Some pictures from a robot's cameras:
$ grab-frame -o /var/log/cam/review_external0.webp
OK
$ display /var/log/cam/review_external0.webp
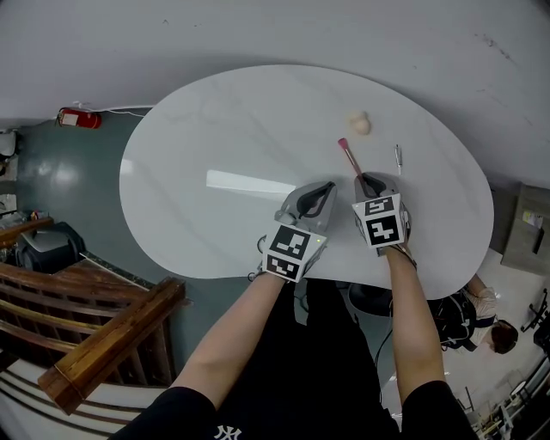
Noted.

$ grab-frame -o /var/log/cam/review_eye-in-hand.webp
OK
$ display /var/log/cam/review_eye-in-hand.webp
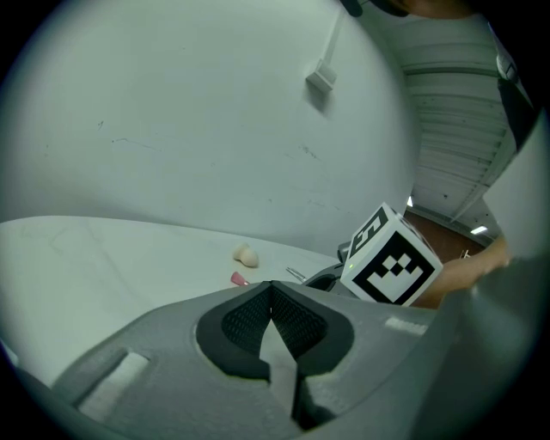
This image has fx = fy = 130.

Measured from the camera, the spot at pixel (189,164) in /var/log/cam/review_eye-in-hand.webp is 260 mm away.
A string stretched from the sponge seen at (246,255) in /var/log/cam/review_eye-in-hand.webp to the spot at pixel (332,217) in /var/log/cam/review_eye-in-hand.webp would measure 443 mm.
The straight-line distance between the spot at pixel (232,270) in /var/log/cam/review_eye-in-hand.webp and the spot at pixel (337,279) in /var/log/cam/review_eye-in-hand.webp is 188 mm.
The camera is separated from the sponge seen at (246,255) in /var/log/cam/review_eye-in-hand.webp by 257 mm.
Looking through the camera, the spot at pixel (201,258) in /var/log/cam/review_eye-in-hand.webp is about 232 mm away.
